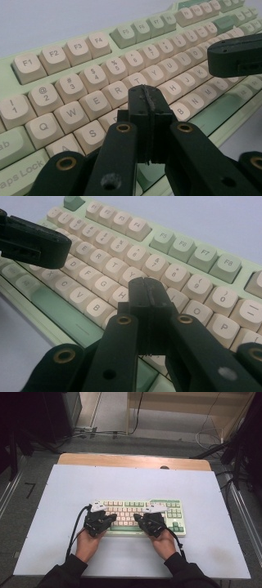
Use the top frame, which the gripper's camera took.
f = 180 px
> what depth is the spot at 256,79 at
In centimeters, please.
18.4 cm, roughly.
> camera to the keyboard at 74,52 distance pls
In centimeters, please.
Looks like 13.2 cm.
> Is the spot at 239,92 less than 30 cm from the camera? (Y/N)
Y
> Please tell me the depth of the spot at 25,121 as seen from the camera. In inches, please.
I'd estimate 4.2 in.
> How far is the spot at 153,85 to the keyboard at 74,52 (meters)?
I'd say 0.068 m.
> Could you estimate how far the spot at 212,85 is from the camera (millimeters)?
Somewhere near 163 mm.
